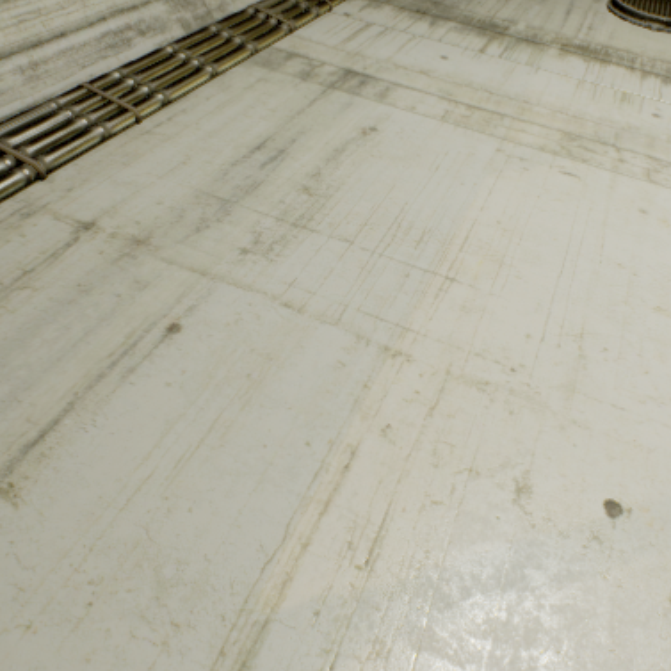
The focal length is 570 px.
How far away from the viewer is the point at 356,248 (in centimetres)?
218

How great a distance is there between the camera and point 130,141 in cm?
260

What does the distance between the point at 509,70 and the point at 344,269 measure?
2.28 meters

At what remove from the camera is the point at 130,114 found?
105 inches

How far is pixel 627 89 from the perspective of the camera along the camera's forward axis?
133 inches

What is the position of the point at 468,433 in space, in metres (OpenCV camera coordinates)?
(0.39, 0.28, 1.65)

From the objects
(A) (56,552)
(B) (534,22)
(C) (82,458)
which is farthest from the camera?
(B) (534,22)

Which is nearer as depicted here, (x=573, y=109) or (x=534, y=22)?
(x=573, y=109)

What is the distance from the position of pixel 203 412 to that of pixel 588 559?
109 centimetres

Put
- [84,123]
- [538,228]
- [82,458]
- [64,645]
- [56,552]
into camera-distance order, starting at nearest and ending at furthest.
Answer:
[64,645] → [56,552] → [82,458] → [538,228] → [84,123]

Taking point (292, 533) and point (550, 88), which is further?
point (550, 88)

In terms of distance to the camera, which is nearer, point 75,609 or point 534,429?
point 75,609

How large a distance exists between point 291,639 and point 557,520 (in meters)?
0.72

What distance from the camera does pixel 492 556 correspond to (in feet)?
4.65

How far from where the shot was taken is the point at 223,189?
239 centimetres

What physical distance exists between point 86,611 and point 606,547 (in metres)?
1.22

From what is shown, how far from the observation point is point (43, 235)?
214 centimetres

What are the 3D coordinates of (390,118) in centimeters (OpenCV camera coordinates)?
(30, -115, 291)

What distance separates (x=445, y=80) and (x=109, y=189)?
2048 millimetres

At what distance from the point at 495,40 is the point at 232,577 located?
3847 mm

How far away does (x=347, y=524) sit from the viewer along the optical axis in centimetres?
146

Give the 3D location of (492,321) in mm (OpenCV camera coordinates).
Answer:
(556, -55, 1951)

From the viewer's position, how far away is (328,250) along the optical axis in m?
2.16
